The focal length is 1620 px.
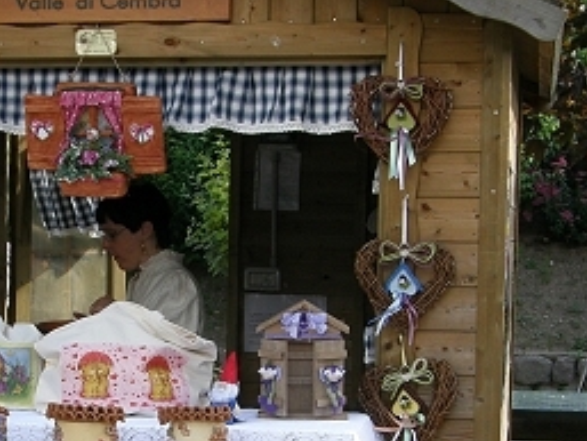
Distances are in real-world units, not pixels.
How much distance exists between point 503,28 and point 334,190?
3511 mm

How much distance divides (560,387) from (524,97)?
830 cm

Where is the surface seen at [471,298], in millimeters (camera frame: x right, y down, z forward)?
(645, 283, 5941)

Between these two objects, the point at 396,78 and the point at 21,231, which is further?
the point at 21,231

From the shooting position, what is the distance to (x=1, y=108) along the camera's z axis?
6312mm

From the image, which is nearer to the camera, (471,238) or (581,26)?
(471,238)

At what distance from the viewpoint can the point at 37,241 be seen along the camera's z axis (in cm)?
932

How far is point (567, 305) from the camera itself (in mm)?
17416

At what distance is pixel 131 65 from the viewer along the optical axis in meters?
6.16

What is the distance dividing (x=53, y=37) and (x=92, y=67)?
0.62 ft

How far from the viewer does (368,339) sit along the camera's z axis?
6008 millimetres

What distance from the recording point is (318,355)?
5.79 m

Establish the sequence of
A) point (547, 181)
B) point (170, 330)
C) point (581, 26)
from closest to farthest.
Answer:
point (170, 330), point (581, 26), point (547, 181)

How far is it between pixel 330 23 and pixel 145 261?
6.33 feet

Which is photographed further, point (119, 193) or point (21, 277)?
point (21, 277)

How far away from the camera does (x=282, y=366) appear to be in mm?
5811

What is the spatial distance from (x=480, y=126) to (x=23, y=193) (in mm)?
3964

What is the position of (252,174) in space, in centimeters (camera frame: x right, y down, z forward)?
(-24, -27, 945)

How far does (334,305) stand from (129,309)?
3596mm

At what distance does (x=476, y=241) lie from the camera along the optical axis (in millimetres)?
5953

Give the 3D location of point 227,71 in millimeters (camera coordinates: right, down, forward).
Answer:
(-253, -563, 6182)

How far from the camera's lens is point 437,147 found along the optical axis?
5955 mm

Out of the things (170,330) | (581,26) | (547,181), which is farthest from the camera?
(547,181)
